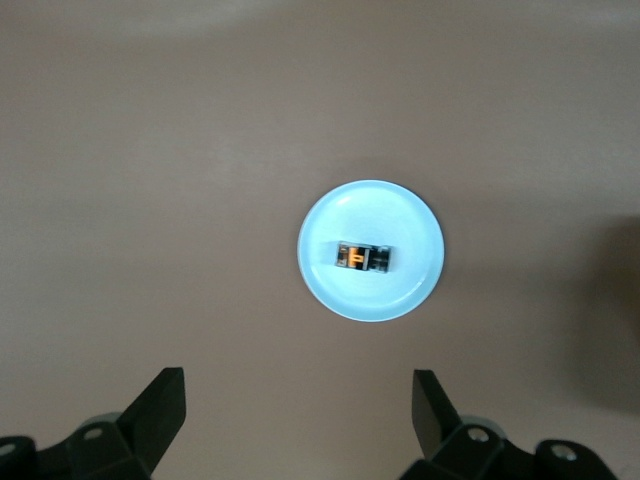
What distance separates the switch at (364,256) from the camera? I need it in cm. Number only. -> 48.3
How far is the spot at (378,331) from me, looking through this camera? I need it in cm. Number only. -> 53.3
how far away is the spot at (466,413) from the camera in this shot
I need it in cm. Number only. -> 53.1
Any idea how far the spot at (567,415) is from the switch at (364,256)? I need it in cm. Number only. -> 34.8
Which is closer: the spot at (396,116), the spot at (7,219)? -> spot at (396,116)
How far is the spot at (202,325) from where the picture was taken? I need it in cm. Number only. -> 57.0
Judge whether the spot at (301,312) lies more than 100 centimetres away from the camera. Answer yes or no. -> No.
